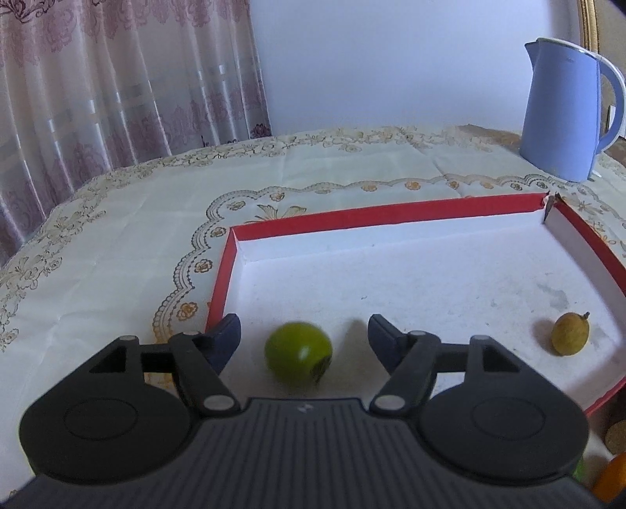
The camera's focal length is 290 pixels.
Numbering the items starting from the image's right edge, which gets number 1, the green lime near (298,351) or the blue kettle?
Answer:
the blue kettle
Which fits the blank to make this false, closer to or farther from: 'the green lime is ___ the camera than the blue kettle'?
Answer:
farther from
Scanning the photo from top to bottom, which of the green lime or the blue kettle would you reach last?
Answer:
the green lime
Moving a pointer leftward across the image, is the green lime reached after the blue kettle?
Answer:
yes
